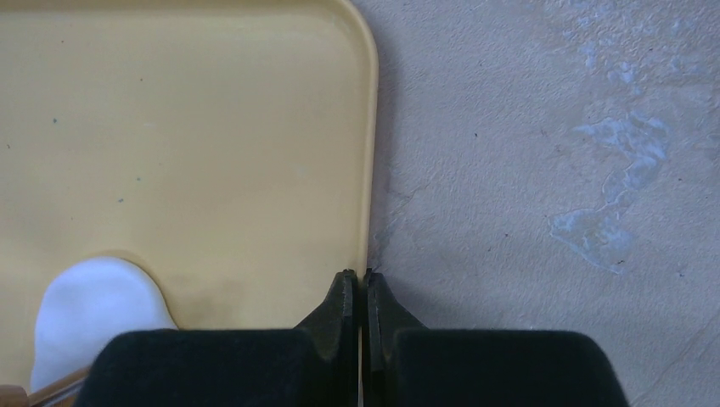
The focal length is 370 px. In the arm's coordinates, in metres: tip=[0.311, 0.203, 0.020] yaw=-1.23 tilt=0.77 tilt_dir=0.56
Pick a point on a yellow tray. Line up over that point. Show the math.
Yellow tray: pixel (188, 105)
Spot straight below the gripper: (365, 269)
Error right in the image: about -0.078 m
Error up in the image: about 0.070 m
Image right, in the arm's axes = (cos(yaw), sin(yaw)) = (cos(-1.23), sin(-1.23)) = (0.334, -0.942)
Image up, in the arm's axes = (-sin(yaw), cos(yaw)) = (0.942, 0.334)
Move = error right * image right + error up * image up = -0.078 * (0.334, -0.942) + 0.070 * (0.942, 0.334) = (0.040, 0.097) m
Goal = tip + move = (0.311, 0.203) + (0.040, 0.097) = (0.351, 0.300) m
Distance to move = sqrt(0.040^2 + 0.097^2) = 0.105 m
Already lined up (within 0.02 m)? 0.105 >= 0.02, so no
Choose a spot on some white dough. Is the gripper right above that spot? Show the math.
White dough: pixel (104, 301)
Spot straight below the gripper: (365, 269)
Error right in the image: about -0.126 m
Error up in the image: about -0.021 m
Image right, in the arm's axes = (cos(yaw), sin(yaw)) = (cos(-1.23), sin(-1.23)) = (0.334, -0.942)
Image up, in the arm's axes = (-sin(yaw), cos(yaw)) = (0.942, 0.334)
Move = error right * image right + error up * image up = -0.126 * (0.334, -0.942) + (-0.021) * (0.942, 0.334) = (-0.062, 0.112) m
Goal = tip + move = (0.311, 0.203) + (-0.062, 0.112) = (0.249, 0.315) m
Distance to move = sqrt((-0.062)^2 + 0.112^2) = 0.128 m
Lined up (within 0.02 m)? 0.128 >= 0.02, so no
